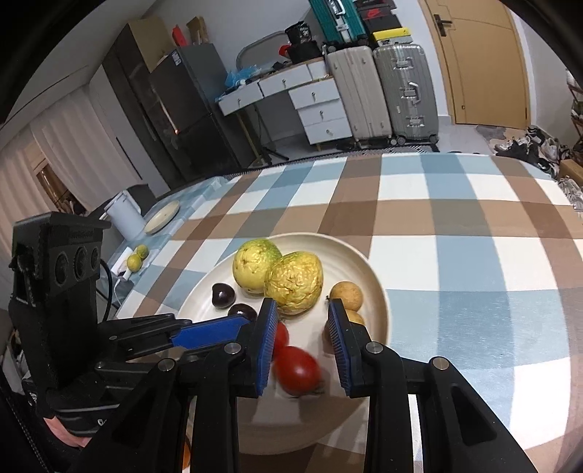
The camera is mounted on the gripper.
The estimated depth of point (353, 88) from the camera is 139.5 centimeters.
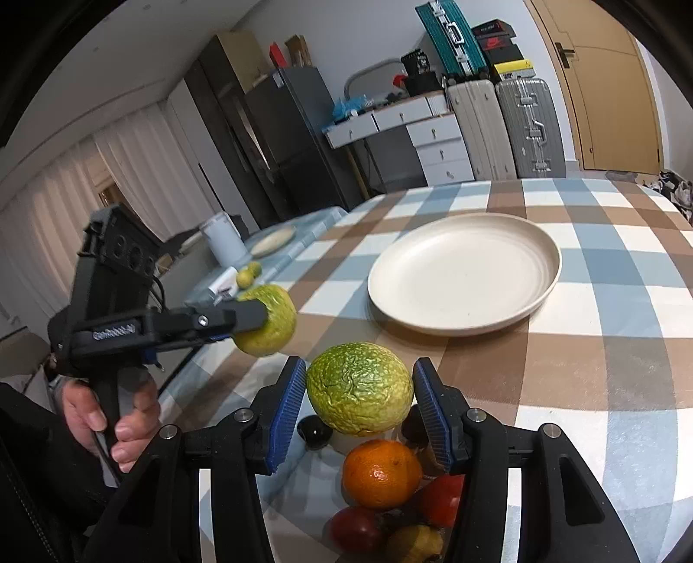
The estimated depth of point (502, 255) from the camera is 26.3 centimeters.
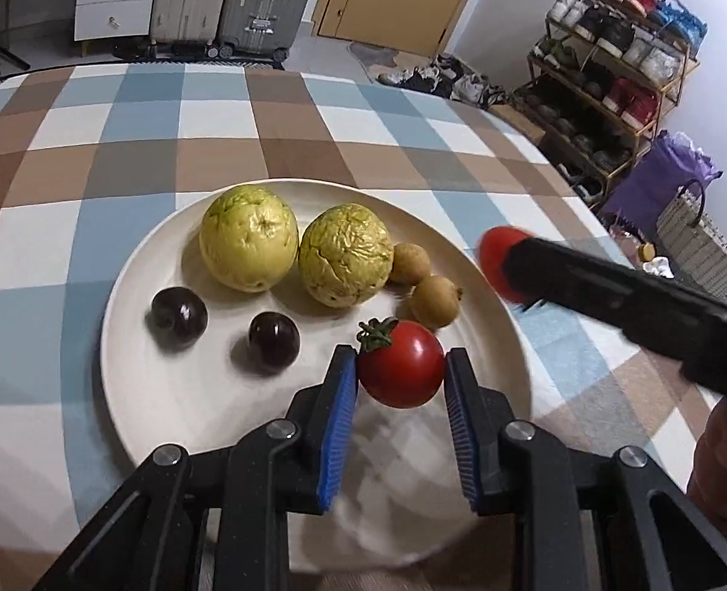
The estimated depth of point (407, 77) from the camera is 189.9 centimeters.
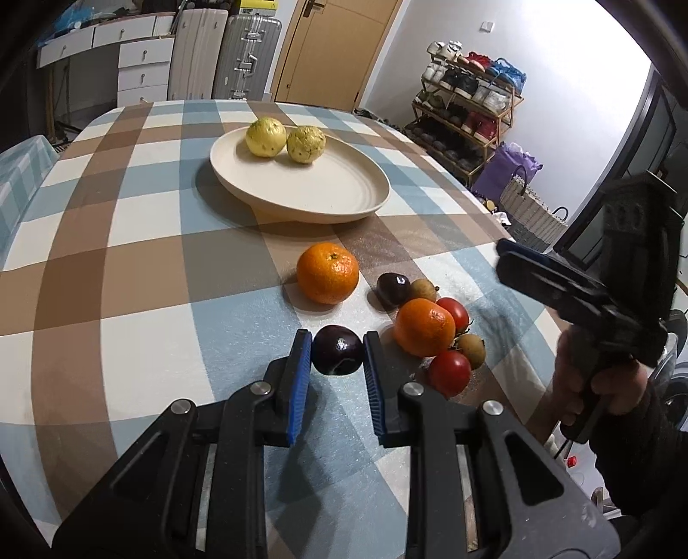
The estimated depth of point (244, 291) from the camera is 18.9 centimeters.
